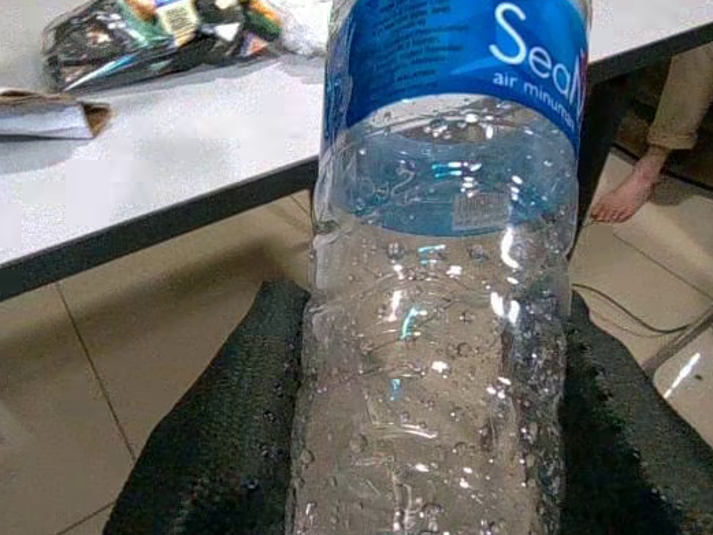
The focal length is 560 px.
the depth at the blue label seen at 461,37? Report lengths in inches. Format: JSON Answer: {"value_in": 3.2}
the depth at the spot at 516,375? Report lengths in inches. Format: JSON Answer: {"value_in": 2.7}
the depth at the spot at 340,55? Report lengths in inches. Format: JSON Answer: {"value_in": 3.8}
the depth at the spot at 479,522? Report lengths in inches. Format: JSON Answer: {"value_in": 2.4}
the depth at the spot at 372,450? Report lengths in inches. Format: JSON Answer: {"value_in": 2.6}
